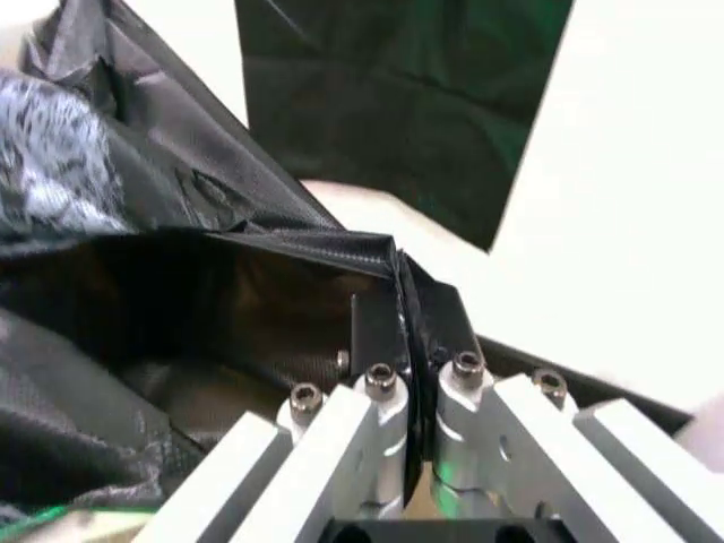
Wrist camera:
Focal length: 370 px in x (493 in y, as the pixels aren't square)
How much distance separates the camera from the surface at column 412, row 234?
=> The surface at column 412, row 234 appears at a camera distance of 52.8 cm.
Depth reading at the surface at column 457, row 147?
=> Seen from the camera, the surface at column 457, row 147 lies at a depth of 39.8 cm.
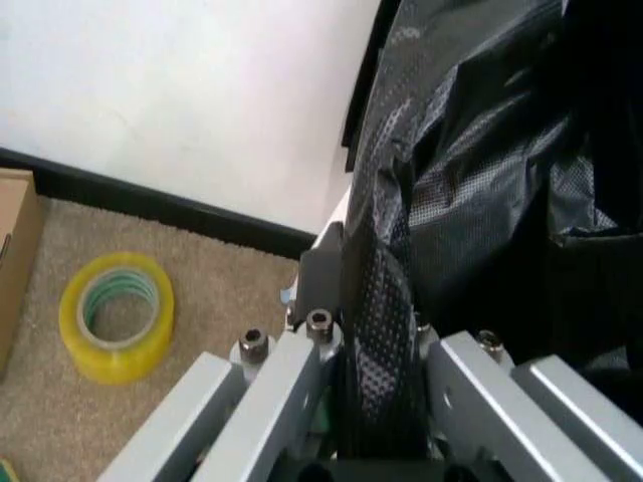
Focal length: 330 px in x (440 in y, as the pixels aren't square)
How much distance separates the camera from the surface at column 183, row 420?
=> The surface at column 183, row 420 appears at a camera distance of 6.9 cm.
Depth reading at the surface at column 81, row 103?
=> Seen from the camera, the surface at column 81, row 103 lies at a depth of 41.6 cm.
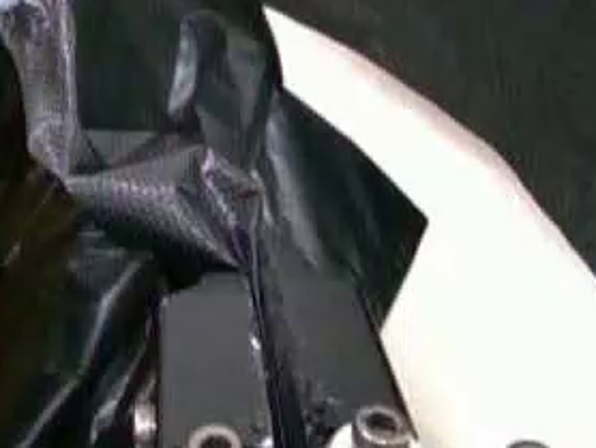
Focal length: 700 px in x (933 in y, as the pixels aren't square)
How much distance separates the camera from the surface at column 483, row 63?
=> The surface at column 483, row 63 appears at a camera distance of 41.5 cm.
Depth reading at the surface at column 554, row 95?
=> Seen from the camera, the surface at column 554, row 95 lies at a depth of 40.1 cm.
